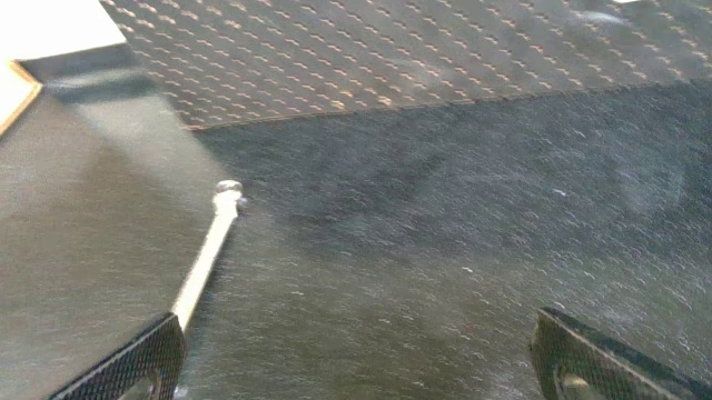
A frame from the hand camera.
Q1. What's the distance to the silver metal wrench at <206, 265> from the camera position? In m, please. Leave out the unit.
A1. 0.331

Q2. does the spot at <177, 139> sit further than 0.67 m away from the lens
A2. no

Q3. What is the distance between the camera and the spot at <336, 53>? In m, please. Leave out the unit.
A3. 0.331

Q4. Distance from the spot at <177, 139> to the silver metal wrench at <206, 265>? In m, please. Leave out the unit.
A4. 0.212

Q5. Please give distance of the spot at <315, 299> from the spot at <481, 265>. In m, please. Leave out the unit.
A5. 0.131

Q6. What depth does the camera see the spot at <315, 299> at? In m, please. Leave out the unit.
A6. 0.285

Q7. How far off is the spot at <577, 186> from the spot at <336, 53>? In m, please. Leave out the unit.
A7. 0.238

Q8. Kindly provide the distance between the spot at <617, 221> and the spot at <612, 161>. In m, please. Leave out the unit.
A8. 0.063

